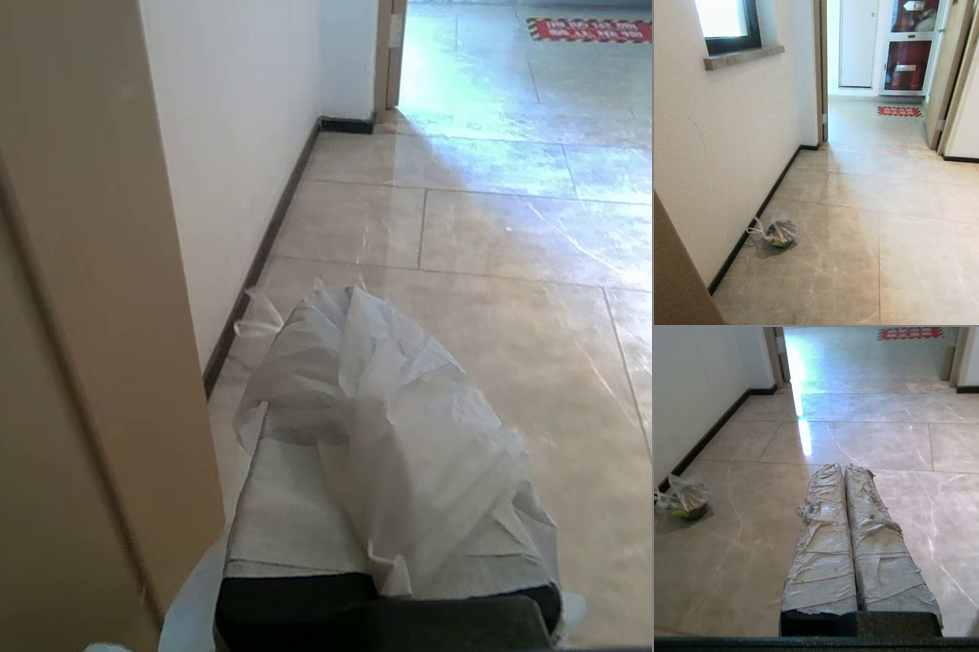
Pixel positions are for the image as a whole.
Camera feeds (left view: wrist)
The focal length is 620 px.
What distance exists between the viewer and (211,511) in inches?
26.20

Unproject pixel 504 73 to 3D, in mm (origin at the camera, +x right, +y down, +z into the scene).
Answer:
(703, -1003, 2530)

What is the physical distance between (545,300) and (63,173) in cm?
121.8

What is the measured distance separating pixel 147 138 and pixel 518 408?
34.56 inches

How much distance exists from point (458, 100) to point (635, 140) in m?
0.616

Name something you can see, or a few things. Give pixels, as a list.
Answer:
- trash bag (427,463)

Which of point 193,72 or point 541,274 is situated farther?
point 541,274

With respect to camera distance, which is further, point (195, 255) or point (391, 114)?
point (391, 114)

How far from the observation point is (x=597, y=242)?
154.3cm

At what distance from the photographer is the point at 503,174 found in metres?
1.828

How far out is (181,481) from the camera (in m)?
0.545

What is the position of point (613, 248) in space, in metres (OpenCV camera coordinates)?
(0.677, -0.182, 1.520)

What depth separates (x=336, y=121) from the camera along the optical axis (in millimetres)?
2061

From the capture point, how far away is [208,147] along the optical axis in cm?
102.7

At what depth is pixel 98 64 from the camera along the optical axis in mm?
331

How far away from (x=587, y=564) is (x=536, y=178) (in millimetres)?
1224

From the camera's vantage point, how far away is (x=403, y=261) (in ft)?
4.834

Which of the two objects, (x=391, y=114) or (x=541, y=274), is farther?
(x=391, y=114)
